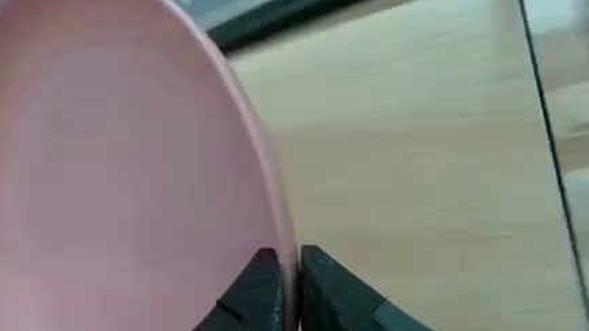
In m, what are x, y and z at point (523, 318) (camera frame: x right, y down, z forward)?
(0.087, 0.059, 0.176)

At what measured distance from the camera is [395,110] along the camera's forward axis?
223mm

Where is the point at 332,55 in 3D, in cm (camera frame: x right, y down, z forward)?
(1.9, -6.0, 24.9)

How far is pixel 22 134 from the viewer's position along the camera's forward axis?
0.171 meters

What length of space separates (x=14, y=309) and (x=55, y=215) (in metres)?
0.044

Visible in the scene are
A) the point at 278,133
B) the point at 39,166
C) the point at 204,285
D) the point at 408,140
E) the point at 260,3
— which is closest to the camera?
the point at 204,285

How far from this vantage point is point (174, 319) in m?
0.138

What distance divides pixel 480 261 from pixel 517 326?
27mm

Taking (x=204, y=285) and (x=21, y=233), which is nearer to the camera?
(x=204, y=285)

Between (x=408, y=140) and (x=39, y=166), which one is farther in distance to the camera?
(x=408, y=140)

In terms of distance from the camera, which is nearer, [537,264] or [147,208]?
[147,208]

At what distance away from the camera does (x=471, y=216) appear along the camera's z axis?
194 millimetres

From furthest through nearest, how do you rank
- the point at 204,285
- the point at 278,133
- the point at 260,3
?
the point at 260,3 > the point at 278,133 > the point at 204,285

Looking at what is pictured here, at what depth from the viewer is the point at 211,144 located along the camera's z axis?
126 millimetres

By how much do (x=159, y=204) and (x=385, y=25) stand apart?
15.9 centimetres

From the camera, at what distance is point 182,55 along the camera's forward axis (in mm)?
126

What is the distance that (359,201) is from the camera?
0.715 ft

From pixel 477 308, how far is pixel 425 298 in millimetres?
20

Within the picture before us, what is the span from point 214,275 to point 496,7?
17.9 cm

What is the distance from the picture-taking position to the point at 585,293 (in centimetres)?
18.1

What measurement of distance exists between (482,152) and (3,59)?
199mm

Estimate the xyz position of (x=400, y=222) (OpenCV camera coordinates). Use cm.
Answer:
(4.7, 2.6, 20.7)

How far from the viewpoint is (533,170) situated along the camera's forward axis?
7.47 inches
